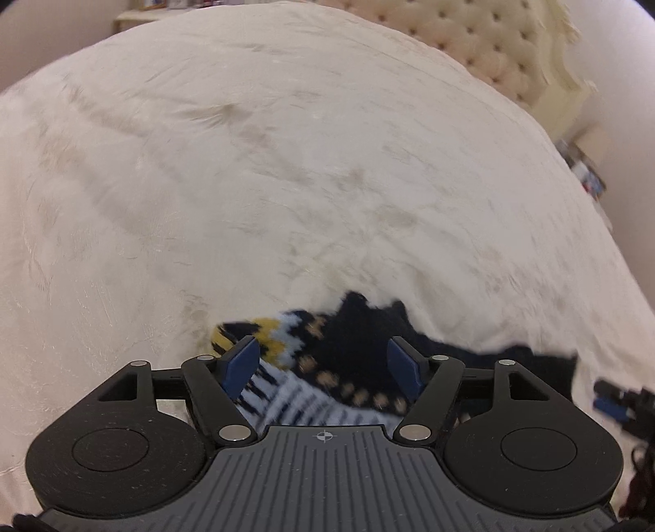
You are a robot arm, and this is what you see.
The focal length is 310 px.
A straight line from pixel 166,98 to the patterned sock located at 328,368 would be 403 mm long.
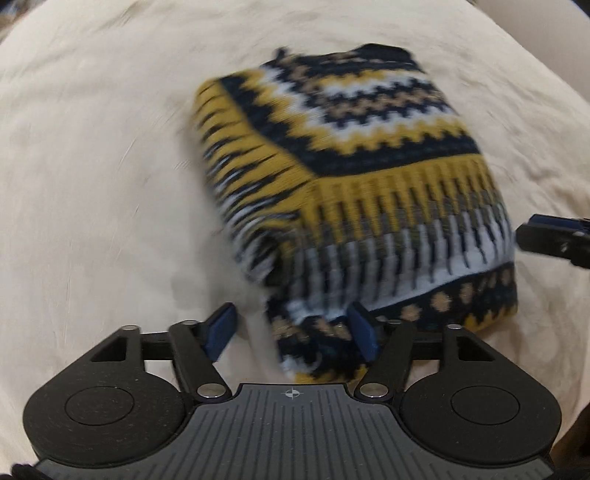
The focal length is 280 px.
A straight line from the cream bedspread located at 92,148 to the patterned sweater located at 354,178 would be 184 mm long.
